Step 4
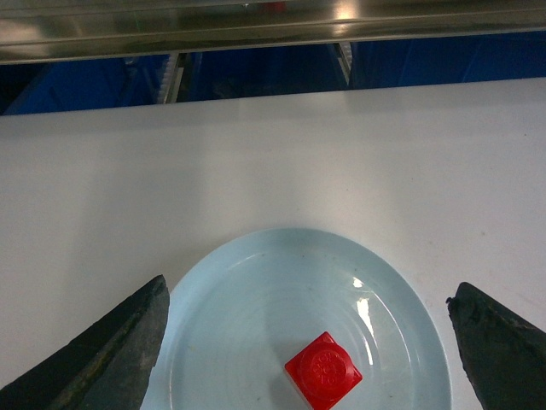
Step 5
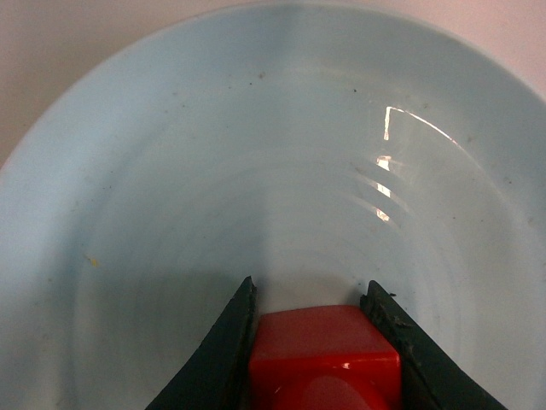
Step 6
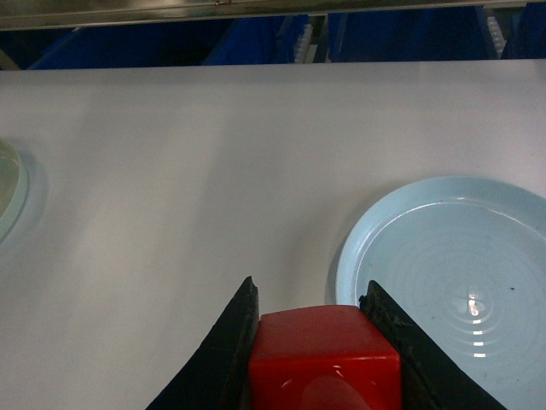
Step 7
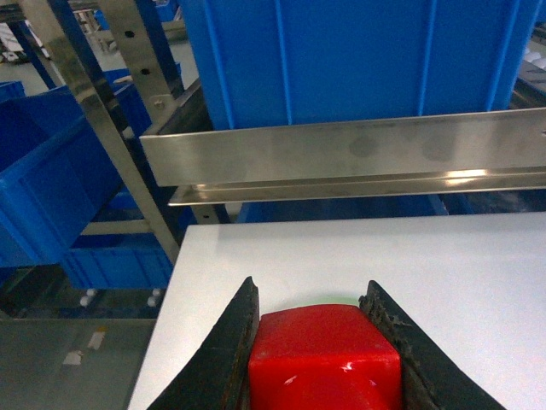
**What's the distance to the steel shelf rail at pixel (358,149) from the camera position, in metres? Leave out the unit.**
0.372

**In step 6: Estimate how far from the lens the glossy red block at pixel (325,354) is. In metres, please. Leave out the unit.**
0.071

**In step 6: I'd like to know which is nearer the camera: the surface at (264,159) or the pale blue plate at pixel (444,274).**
pale blue plate at pixel (444,274)

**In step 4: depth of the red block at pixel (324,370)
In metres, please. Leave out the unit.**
0.165

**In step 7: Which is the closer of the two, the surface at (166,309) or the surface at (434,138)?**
surface at (434,138)

